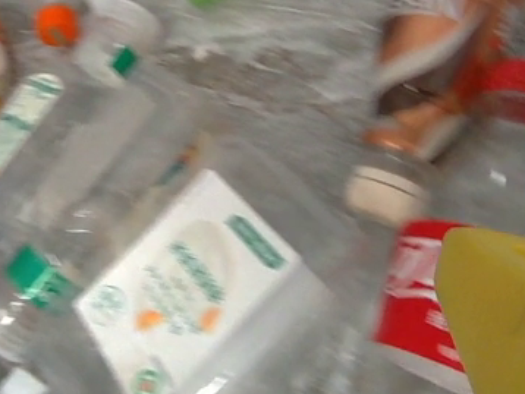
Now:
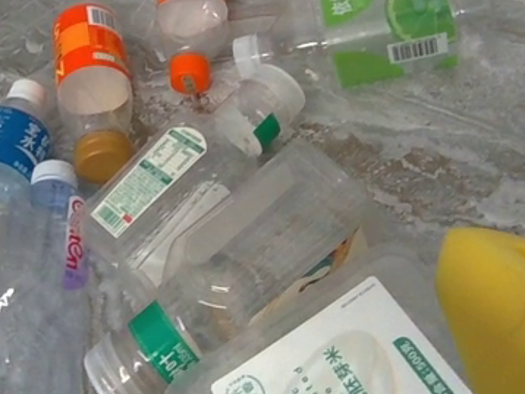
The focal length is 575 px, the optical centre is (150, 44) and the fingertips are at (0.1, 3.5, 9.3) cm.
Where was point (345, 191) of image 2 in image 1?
[186, 100]
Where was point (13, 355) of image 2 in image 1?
out of view
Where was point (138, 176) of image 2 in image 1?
out of view
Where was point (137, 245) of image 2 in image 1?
[9, 194]
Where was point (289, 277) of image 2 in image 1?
[143, 189]
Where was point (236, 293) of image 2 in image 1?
[96, 215]
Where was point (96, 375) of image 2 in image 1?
out of view
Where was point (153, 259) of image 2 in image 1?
[26, 204]
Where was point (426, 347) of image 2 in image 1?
[256, 220]
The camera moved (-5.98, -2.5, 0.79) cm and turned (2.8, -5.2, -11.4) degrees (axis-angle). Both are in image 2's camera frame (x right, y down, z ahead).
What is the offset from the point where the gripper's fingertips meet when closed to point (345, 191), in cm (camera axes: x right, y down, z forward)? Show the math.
In image 1: (186, 100)
Lens distortion: small
Corrected for the turn = (186, 100) rotated by (-2.8, 5.2, 11.4) degrees = (224, 140)
Disparity in x = 224 − 345 = -121 px
Pixels from centre = 224 − 150 = 74 px
Depth = (focal length × move right − pixels from centre × move ahead) / disparity = (575 × (-5.98) − 74 × 0.79) / (-121) = (-3438.5 − 58.46) / (-121) = -3496.96 / (-121) = 28.9 cm
Right of the camera = (x − centre x) × depth / focal length = (345 − 150) × 28.9 / 575 = 9.8 cm
Down from the camera = (y − centre y) × depth / focal length = (191 − 44) × 28.9 / 575 = 7.4 cm
Offset = (right, down, depth) − fingertips = (9.8, 7.4, 28.9) − (0.1, 3.5, 9.3) = (9.7, 3.9, 19.6) cm
If I closed now, would that point be between the fingertips? no
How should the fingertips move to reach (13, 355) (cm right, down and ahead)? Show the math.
In image 1: out of view, so can't triangulate
Depth by eye ≈ 31.0 cm
Right of the camera ≈ -7.4 cm
Down from the camera ≈ 17.0 cm
Offset = (right, down, depth) − fingertips = (-7.4, 17.0, 31.0) − (0.1, 3.5, 9.3) = (-7.5, 13.5, 21.7) cm
If I closed now, would that point be between the fingertips? no
